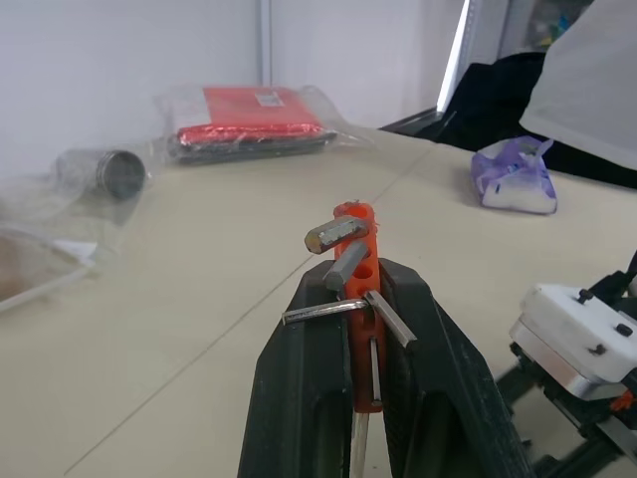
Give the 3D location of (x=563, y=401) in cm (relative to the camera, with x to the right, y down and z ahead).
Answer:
(10.7, 6.9, 16.6)

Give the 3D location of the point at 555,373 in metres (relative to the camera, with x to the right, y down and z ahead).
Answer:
(0.095, 0.053, 0.154)

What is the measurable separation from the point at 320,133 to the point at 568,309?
49.9 centimetres

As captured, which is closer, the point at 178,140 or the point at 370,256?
the point at 370,256

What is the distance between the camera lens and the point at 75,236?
37.2 centimetres

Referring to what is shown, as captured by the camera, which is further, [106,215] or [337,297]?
[106,215]

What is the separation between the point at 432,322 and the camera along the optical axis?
0.068 metres

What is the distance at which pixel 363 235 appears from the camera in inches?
3.26

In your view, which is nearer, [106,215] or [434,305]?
[434,305]

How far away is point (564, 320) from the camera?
0.150m

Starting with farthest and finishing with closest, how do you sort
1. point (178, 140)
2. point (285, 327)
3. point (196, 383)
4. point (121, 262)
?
point (178, 140) > point (121, 262) > point (196, 383) > point (285, 327)

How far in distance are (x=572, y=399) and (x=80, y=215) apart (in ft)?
1.434

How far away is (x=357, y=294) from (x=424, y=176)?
0.528 meters

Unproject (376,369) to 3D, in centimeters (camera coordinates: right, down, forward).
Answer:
(1.1, 2.3, 7.1)

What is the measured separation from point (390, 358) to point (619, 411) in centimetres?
15.1

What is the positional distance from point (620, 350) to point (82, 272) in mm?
334

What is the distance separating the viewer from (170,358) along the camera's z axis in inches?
10.75

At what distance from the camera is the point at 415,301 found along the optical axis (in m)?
0.072

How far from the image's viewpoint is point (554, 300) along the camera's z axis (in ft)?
0.508

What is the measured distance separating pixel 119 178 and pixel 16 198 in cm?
10.5

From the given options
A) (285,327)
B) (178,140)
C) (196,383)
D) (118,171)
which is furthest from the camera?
(178,140)

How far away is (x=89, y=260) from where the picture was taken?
34.2 centimetres

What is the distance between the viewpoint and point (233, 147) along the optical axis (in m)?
0.557
